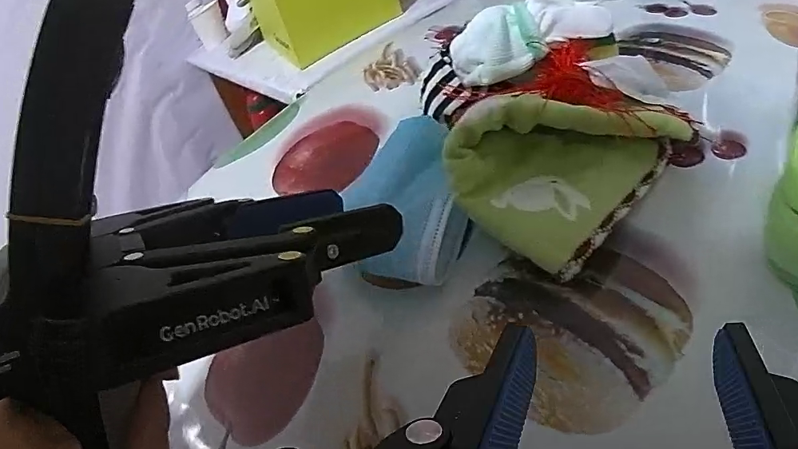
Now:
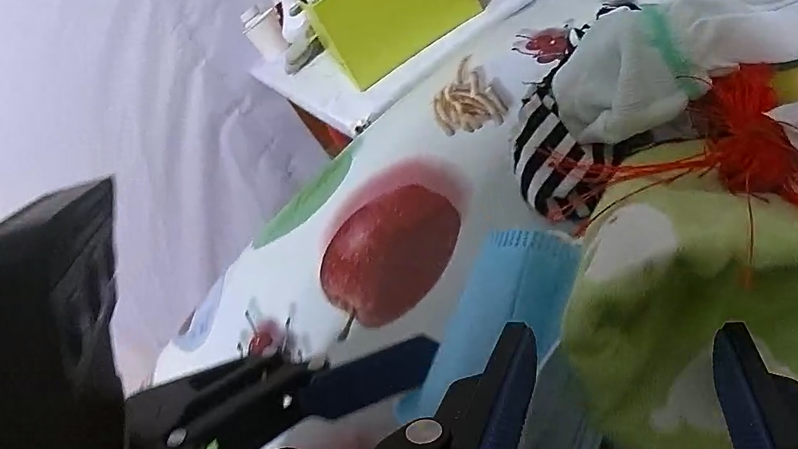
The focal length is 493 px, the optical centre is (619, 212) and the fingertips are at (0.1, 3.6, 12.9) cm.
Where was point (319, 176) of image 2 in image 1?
[268, 123]
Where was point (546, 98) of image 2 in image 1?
[445, 56]
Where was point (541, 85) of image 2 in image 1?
[442, 50]
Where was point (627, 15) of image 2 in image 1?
[501, 8]
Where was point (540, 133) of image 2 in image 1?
[439, 74]
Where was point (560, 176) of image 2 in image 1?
[449, 100]
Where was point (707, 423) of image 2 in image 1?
[523, 207]
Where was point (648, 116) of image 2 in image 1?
[508, 68]
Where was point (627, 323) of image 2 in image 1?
[478, 146]
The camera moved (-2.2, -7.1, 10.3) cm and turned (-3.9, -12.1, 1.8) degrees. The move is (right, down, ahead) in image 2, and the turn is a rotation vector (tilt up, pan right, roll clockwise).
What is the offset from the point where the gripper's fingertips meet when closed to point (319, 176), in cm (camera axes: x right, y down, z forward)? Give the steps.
Same point in image 1: (268, 123)
Lens distortion: too large to triangulate
Estimated depth ≈ 28.2 cm
Right of the camera ≈ -19.9 cm
Down from the camera ≈ -2.4 cm
Offset = (right, down, depth) - fingertips = (-19.9, -2.4, 28.2) - (0.1, 3.6, 12.9) = (-20.0, -6.0, 15.3) cm
Between the fingers? no
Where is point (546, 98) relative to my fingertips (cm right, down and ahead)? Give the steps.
Same point in image 1: (445, 56)
Lens distortion: too large to triangulate
Estimated depth ≈ 19.6 cm
Right of the camera ≈ -3.0 cm
Down from the camera ≈ -4.7 cm
Offset = (right, down, depth) - fingertips = (-3.0, -4.7, 19.6) - (0.1, 3.6, 12.9) = (-3.1, -8.3, 6.7) cm
Between the fingers? no
